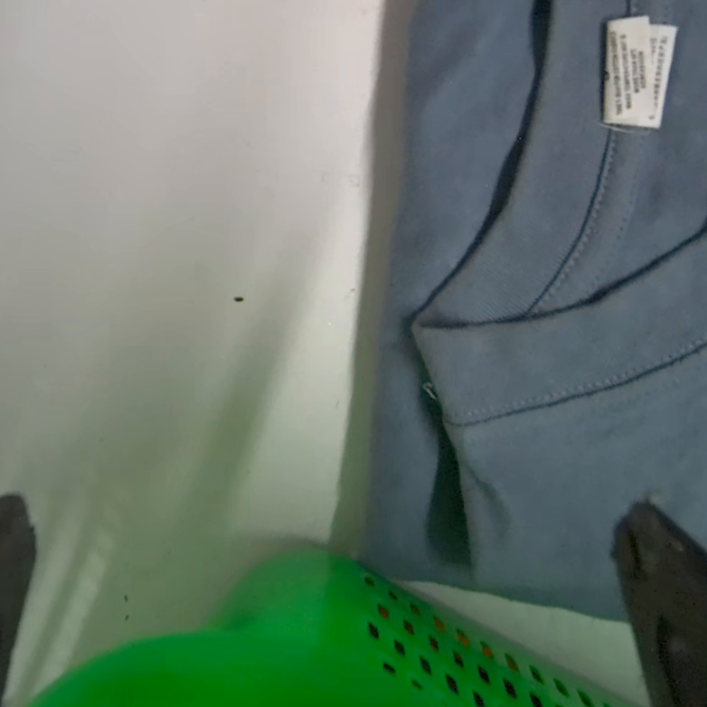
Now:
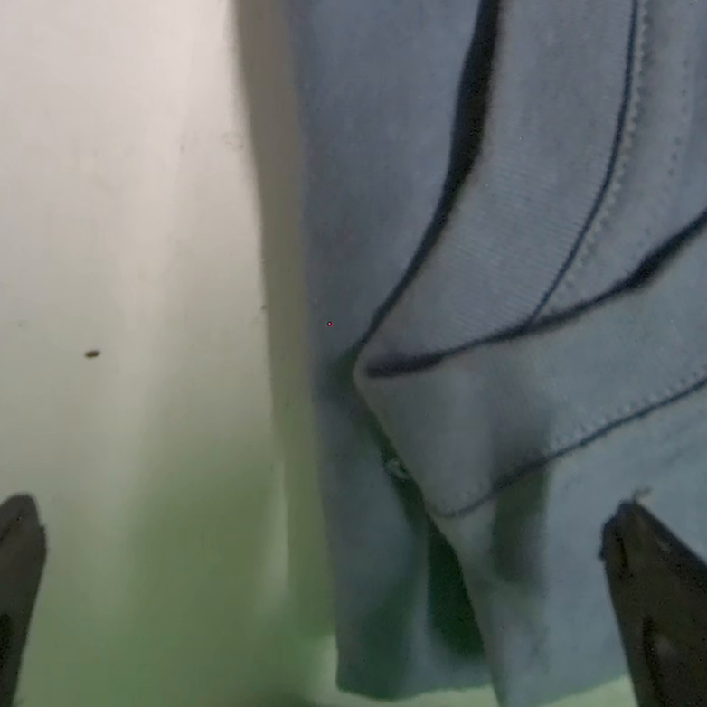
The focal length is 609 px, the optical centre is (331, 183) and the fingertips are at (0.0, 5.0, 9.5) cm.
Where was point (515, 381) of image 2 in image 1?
[511, 350]
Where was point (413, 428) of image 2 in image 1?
[443, 364]
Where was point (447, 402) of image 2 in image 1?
[467, 353]
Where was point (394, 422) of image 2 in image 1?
[432, 358]
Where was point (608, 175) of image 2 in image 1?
[580, 232]
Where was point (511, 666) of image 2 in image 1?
[482, 543]
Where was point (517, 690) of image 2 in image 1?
[484, 562]
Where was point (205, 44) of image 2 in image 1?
[350, 121]
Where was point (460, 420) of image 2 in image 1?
[473, 367]
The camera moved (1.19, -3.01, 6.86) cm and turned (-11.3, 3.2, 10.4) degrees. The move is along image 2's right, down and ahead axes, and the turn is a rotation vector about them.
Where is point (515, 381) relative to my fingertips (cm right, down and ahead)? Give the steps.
Match in image 1: (511, 350)
Lens distortion: small
With the camera's turn undone = (511, 350) rotated by (11.3, -3.2, -10.4) degrees = (485, 195)
Parallax in y = 195 − 381 = -186 px
Pixels from centre = 195 − 183 = 12 px
Depth = (focal length × move down − pixels from centre × move ahead) / parallax = (609 × (-3.01) − 12 × 6.86) / (-186) = (-1833.09 − 82.32) / (-186) = -1915.41 / (-186) = 10.3 cm
Right of the camera = (x − centre x) × depth / focal length = (515 − 331) × 10.3 / 609 = 3.1 cm
Down from the camera = (y − centre y) × depth / focal length = (381 − 183) × 10.3 / 609 = 3.3 cm
From the fingertips = (right, down, depth) − fingertips = (3.1, 3.3, 10.3) − (0.0, 5.0, 9.5) = (3.1, -1.7, 0.8) cm
Between the fingers? no
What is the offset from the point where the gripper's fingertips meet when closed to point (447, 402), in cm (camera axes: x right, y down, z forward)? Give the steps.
Match in image 1: (467, 353)
Lens distortion: small
With the camera's turn undone = (467, 353) rotated by (11.3, -3.2, -10.4) degrees = (445, 205)
Parallax in y = 205 − 402 = -197 px
Pixels from centre = 205 − 183 = 22 px
Depth = (focal length × move down − pixels from centre × move ahead) / parallax = (609 × (-3.01) − 22 × 6.86) / (-197) = (-1833.09 − 150.92) / (-197) = -1984.01 / (-197) = 10.1 cm
Right of the camera ≈ 1.9 cm
Down from the camera ≈ 3.4 cm
From the fingertips = (right, down, depth) − fingertips = (1.9, 3.4, 10.1) − (0.0, 5.0, 9.5) = (1.9, -1.6, 0.6) cm
Between the fingers? maybe
